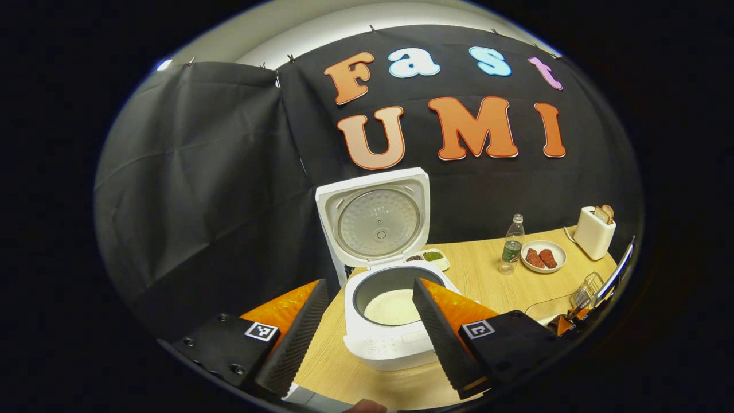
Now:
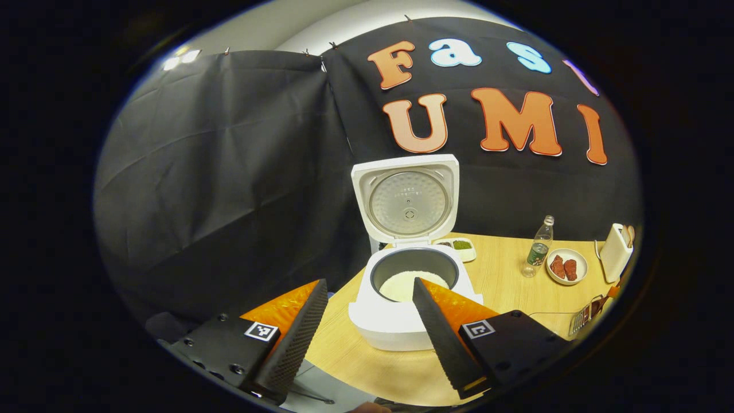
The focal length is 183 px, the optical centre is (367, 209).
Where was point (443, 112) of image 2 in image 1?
[400, 125]
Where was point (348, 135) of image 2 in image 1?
[302, 156]
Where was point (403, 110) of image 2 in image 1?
[358, 126]
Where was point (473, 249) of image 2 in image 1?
[445, 258]
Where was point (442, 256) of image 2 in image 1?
[421, 271]
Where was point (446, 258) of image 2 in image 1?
[426, 272]
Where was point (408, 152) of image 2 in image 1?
[365, 170]
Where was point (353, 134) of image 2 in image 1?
[307, 154]
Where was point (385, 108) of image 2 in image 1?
[340, 124]
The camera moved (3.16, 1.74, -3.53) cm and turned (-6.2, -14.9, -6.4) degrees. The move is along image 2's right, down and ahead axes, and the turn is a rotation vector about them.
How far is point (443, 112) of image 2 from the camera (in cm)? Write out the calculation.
Match in image 1: (400, 125)
Lens distortion: too large to triangulate
Estimated depth ≈ 65.7 cm
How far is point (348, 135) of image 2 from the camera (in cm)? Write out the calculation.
Match in image 1: (302, 156)
Lens distortion: too large to triangulate
Estimated depth ≈ 105.7 cm
